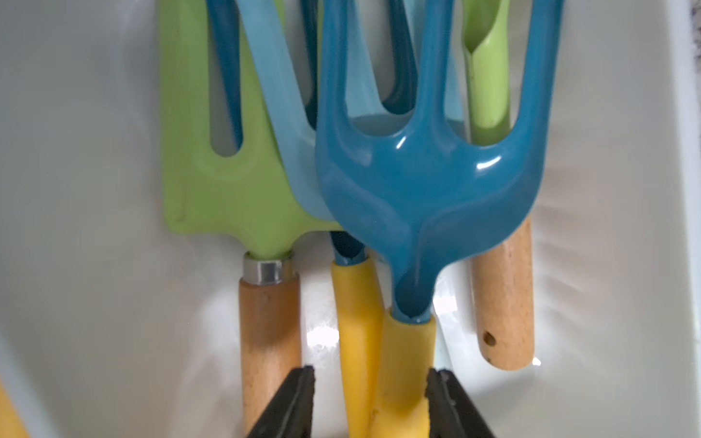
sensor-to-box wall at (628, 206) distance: 9.3 centimetres
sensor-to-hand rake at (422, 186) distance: 8.9 centimetres
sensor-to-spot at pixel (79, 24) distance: 10.1 centimetres
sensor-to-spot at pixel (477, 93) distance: 9.4 centimetres
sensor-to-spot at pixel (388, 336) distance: 9.9 centimetres
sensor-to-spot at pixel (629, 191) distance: 9.2 centimetres
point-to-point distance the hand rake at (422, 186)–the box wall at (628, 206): 6.4 centimetres
